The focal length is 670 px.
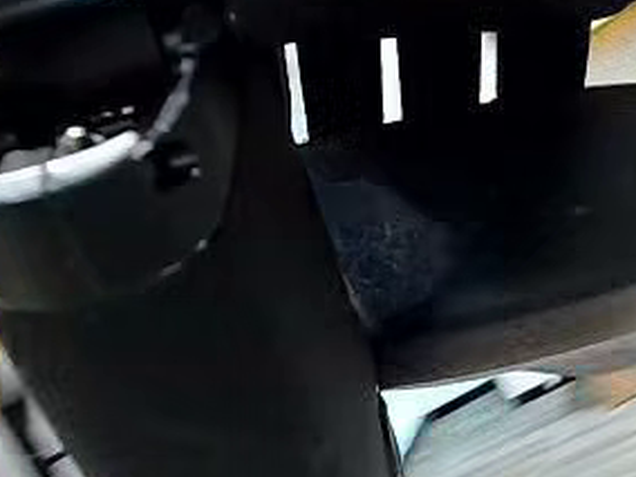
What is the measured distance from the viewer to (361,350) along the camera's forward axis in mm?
73

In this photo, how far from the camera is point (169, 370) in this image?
0.063 metres

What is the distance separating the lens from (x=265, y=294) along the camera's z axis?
63mm

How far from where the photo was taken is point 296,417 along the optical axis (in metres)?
0.064

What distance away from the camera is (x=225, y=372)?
0.207 feet

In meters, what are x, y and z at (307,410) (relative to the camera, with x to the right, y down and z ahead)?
(-0.001, 0.016, 0.065)

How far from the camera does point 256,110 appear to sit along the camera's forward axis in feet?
0.207

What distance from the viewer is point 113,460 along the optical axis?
0.068 meters

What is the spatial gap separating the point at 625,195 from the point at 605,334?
19 mm

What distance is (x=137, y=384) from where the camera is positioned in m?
0.064

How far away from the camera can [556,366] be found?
0.102 meters

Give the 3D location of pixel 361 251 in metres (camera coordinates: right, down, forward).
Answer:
(0.006, 0.002, 0.089)

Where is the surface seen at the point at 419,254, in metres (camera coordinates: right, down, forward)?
(0.014, 0.002, 0.089)

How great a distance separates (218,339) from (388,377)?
3.4 cm
